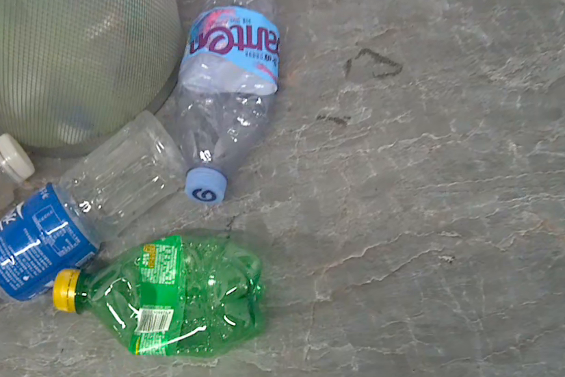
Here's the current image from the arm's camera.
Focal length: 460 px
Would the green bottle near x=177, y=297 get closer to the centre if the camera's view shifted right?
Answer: no
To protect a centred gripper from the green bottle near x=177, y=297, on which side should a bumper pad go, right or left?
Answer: left
